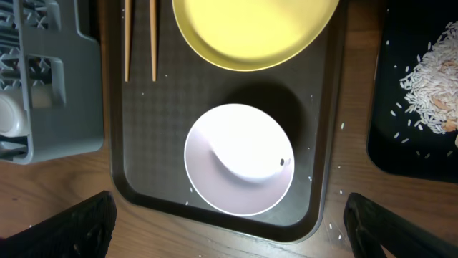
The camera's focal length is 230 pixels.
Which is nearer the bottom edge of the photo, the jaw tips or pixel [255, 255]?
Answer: Pixel [255, 255]
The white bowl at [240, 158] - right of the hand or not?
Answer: Yep
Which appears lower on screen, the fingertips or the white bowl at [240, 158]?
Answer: The fingertips
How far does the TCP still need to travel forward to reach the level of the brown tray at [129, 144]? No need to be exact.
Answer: Approx. 23 cm
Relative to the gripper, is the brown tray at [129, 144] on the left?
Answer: Yep
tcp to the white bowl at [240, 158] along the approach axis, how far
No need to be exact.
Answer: Approx. 17 cm
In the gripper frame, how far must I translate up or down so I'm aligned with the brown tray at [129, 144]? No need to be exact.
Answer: Down by 10 cm
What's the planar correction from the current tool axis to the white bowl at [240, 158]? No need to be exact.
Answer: Right by 2 cm, then down by 8 cm
